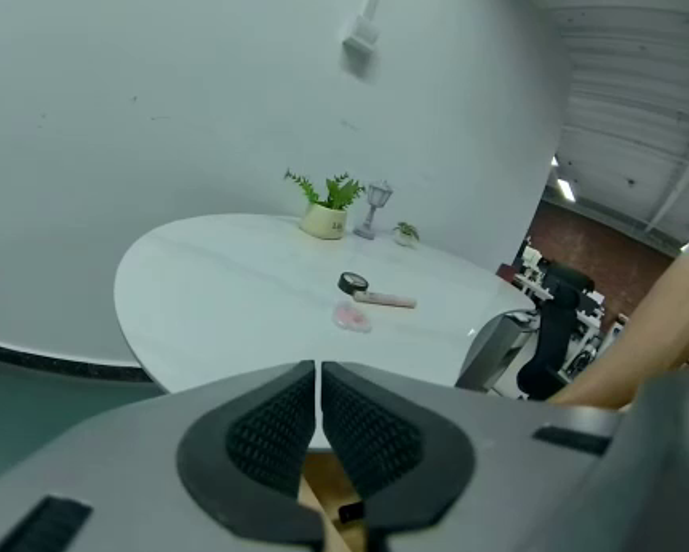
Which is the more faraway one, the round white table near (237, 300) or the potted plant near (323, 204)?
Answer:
potted plant
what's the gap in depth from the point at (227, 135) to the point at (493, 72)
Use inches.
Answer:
12.5
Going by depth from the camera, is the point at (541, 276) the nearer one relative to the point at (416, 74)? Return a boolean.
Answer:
False
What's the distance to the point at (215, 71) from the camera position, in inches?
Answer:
16.2
